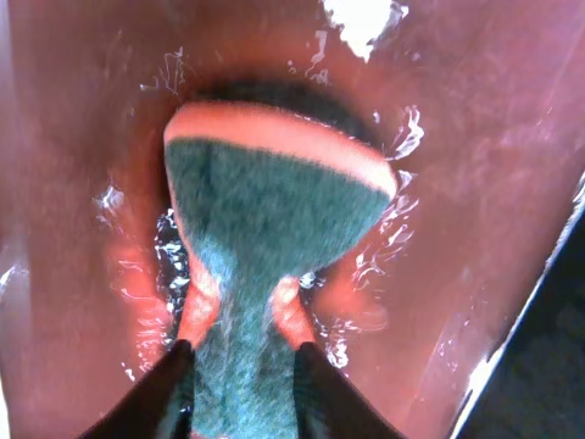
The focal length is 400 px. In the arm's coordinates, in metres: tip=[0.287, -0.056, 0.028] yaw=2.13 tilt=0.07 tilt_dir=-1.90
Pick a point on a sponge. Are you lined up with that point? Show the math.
Sponge: at (283, 187)
Going straight down, the gripper lands at: (241, 356)
Error right in the picture ≈ 0.009 m
Error up in the picture ≈ 0.042 m
Picture right, in the arm's axes = (cos(yaw), sin(yaw)) = (cos(2.13), sin(2.13)) = (-0.531, 0.848)
Picture up, in the arm's axes = (-sin(yaw), cos(yaw)) = (-0.848, -0.531)
Move = error right × picture right + error up × picture up = 0.009 × (-0.531, 0.848) + 0.042 × (-0.848, -0.531) = (-0.040, -0.015) m
New position = tip + move = (0.287, -0.056) + (-0.040, -0.015) = (0.247, -0.071) m
Length of the move = √((-0.040)² + (-0.015)²) = 0.043 m
Lined up (within 0.02 m)? 0.043 ≥ 0.02, so no
